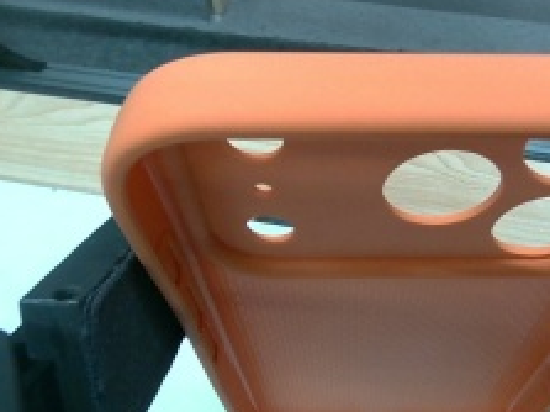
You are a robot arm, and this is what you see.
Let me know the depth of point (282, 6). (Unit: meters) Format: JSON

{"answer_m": 1.523}

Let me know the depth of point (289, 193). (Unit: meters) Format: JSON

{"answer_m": 0.071}

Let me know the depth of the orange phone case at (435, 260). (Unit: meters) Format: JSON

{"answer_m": 0.080}

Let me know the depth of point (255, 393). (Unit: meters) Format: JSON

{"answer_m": 0.135}

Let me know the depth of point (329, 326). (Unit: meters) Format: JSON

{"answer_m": 0.096}

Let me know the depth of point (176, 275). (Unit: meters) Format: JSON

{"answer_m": 0.078}

